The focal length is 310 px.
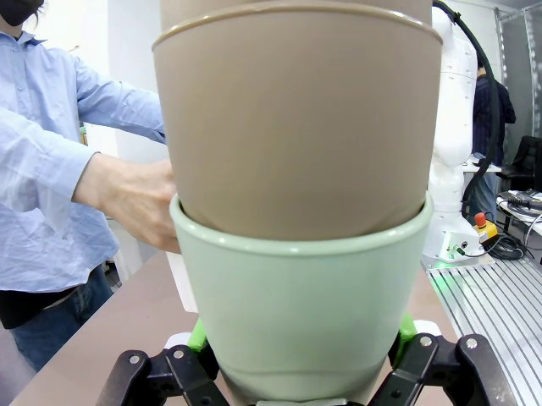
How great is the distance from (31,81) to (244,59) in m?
0.67

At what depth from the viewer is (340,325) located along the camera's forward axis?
68 mm

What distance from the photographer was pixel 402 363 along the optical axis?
8.0cm

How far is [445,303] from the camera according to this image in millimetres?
635

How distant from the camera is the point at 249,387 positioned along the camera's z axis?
0.09 m

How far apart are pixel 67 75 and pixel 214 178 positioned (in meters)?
0.71

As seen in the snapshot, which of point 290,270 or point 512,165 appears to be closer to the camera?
point 290,270

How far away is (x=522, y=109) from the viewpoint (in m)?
2.68

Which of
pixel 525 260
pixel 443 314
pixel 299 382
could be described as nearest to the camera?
pixel 299 382

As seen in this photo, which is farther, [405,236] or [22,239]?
[22,239]

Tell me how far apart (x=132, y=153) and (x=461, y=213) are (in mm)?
1969

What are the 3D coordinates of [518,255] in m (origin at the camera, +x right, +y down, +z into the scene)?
(0.802, 0.151, 0.759)

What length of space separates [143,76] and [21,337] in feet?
6.91

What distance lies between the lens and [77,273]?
537mm

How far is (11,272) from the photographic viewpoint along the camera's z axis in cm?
40.8

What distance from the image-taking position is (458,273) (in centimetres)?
74.1

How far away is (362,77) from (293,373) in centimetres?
7.5

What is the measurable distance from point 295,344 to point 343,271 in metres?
0.03

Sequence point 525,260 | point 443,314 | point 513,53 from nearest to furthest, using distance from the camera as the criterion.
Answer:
1. point 443,314
2. point 525,260
3. point 513,53

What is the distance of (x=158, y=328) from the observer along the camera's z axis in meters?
0.44

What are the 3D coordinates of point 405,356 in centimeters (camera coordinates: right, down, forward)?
(4.2, 4.7, 8.3)

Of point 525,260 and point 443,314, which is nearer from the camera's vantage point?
point 443,314

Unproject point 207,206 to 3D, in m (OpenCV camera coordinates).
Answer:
(-0.014, 0.000, 0.066)
